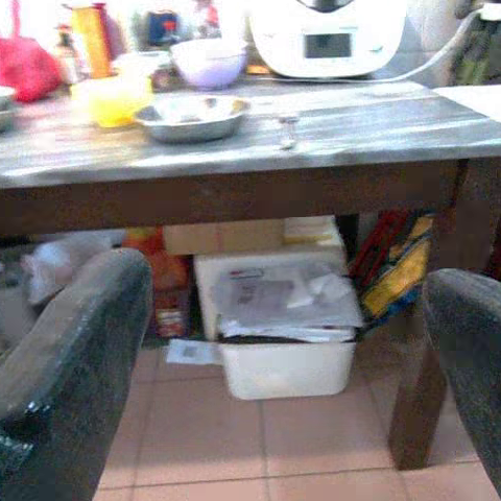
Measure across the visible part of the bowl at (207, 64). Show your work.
Physical span: about 13.0 cm
Endpoints: (175, 64), (244, 64)
Span in pixels = 244 - 175 = 69 px
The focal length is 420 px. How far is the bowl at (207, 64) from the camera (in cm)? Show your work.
Depth = focal length * physical span / span in pixels = 420 * 13.0 / 69 = 79.1 cm
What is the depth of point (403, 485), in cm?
85.2
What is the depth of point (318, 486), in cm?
85.7
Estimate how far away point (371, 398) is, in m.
1.030
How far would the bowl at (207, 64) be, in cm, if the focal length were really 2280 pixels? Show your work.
Depth = focal length * physical span / span in pixels = 2280 * 13.0 / 69 = 429.6 cm
